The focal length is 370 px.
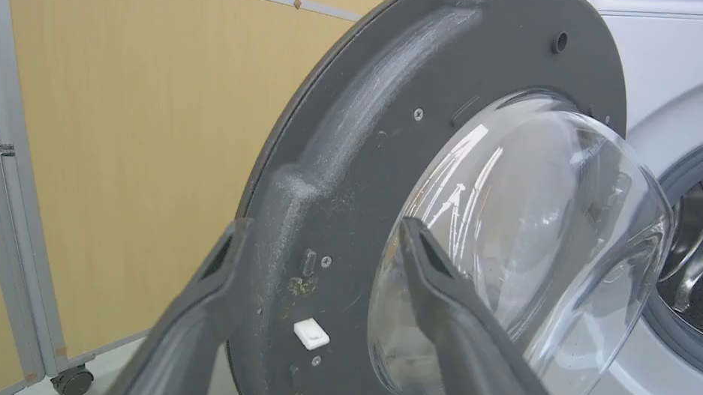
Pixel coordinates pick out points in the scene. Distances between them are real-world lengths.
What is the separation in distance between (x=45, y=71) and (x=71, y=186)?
0.174 m

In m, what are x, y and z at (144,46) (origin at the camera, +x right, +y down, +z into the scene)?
(-0.333, -0.244, 0.576)

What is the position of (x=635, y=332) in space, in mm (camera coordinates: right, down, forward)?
(390, 186, 503)

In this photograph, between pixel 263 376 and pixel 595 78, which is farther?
pixel 595 78

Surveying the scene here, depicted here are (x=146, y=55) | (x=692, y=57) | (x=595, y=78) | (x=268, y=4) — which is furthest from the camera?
(x=268, y=4)

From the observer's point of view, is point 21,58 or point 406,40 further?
point 21,58

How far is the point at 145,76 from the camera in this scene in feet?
1.938

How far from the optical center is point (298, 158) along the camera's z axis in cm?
21.0

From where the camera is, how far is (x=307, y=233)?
0.207 metres

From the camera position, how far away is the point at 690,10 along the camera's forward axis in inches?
16.25

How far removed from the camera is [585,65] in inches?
12.40

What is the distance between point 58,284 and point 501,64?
0.716 meters

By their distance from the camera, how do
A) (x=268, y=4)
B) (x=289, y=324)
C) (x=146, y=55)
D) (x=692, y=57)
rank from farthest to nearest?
(x=268, y=4), (x=146, y=55), (x=692, y=57), (x=289, y=324)

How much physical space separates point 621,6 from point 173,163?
722 millimetres

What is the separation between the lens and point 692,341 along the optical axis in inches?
18.16

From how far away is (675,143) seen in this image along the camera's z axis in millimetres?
446

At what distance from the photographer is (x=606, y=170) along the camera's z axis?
0.282 metres

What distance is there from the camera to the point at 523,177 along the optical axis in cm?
26.1

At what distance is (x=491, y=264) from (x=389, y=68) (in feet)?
0.483

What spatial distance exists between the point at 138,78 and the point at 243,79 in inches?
8.03

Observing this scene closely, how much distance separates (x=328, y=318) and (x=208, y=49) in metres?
0.603

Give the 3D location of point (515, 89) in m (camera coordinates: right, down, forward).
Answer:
(0.119, -0.078, 0.274)

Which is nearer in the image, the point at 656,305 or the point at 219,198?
the point at 656,305
